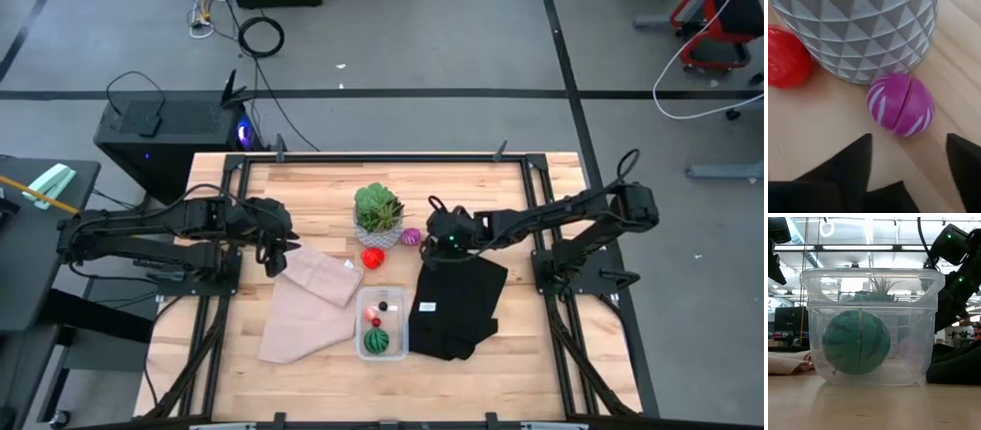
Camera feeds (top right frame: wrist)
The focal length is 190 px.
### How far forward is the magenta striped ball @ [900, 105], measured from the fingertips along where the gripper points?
1.3 inches

